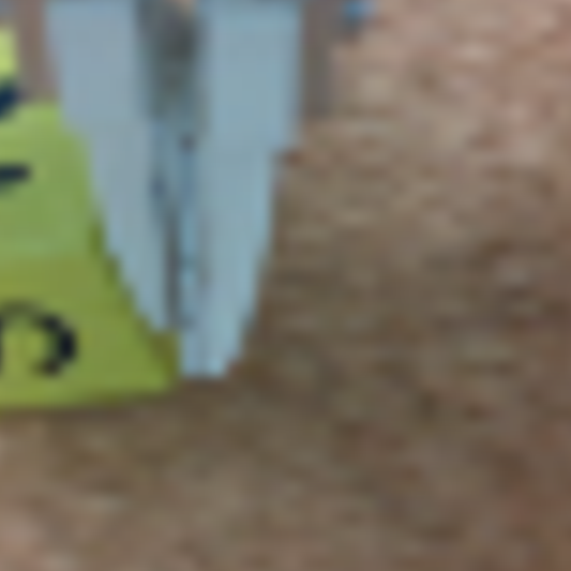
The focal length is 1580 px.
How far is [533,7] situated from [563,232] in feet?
0.123

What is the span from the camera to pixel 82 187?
17.0 centimetres

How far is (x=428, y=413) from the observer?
18.7 cm

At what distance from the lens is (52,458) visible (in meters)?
0.195

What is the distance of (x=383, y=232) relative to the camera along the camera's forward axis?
0.202 m

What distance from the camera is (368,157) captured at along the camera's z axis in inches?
8.24

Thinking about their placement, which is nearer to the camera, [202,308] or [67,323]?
[67,323]

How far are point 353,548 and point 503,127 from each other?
0.061m

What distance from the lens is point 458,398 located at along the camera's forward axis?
0.616ft

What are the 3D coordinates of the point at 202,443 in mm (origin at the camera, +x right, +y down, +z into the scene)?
(-10, 19, 191)

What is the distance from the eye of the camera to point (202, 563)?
0.600 feet

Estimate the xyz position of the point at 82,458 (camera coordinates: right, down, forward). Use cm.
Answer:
(-2.5, 2.1, 19.4)

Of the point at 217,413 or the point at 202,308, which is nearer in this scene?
the point at 217,413

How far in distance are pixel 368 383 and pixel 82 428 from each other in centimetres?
3.6

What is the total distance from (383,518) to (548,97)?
0.206 feet

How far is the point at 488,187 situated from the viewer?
0.666 ft

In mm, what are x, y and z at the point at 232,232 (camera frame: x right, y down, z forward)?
(-8, -8, 228)

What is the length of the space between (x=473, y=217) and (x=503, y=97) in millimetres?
19

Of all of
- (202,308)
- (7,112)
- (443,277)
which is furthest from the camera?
(202,308)

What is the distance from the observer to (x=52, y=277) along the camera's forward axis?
6.64 inches

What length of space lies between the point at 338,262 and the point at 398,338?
0.046ft

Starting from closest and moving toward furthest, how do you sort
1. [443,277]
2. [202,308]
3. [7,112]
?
[7,112] < [443,277] < [202,308]
